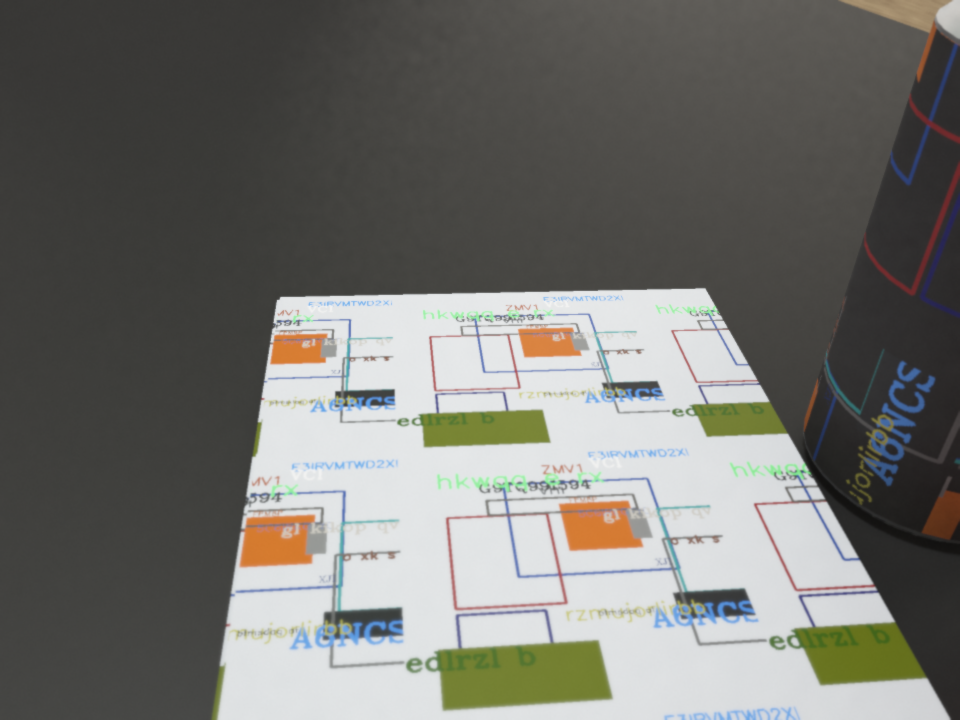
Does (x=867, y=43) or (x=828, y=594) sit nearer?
(x=828, y=594)

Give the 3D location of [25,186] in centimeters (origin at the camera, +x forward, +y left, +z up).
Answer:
(37.3, 18.9, 7.2)

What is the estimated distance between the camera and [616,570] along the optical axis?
19.3 centimetres

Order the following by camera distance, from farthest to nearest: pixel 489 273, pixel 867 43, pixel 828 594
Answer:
1. pixel 867 43
2. pixel 489 273
3. pixel 828 594

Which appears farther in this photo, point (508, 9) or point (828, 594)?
point (508, 9)

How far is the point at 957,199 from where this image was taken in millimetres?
186

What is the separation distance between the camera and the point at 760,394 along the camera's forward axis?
9.64 inches

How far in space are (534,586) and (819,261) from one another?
21.6 centimetres

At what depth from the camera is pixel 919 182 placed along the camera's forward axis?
0.637 ft

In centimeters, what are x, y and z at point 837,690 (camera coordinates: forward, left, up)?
(17.1, -6.8, -6.3)

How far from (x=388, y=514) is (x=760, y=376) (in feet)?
0.457

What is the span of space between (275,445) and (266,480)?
1.2cm

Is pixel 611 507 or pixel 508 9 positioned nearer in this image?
pixel 611 507

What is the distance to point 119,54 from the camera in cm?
51.2

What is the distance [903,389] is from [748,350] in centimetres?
8.6

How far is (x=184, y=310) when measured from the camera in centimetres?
30.3

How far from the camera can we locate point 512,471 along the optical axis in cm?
21.7

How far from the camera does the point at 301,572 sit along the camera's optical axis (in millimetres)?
189

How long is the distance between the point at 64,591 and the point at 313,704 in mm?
78

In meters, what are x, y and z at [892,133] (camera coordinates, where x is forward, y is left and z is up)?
(0.457, -0.210, 0.115)

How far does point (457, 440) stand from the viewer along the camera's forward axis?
0.225 m

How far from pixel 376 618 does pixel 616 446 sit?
7.7cm

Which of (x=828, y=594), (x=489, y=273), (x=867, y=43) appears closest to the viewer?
(x=828, y=594)
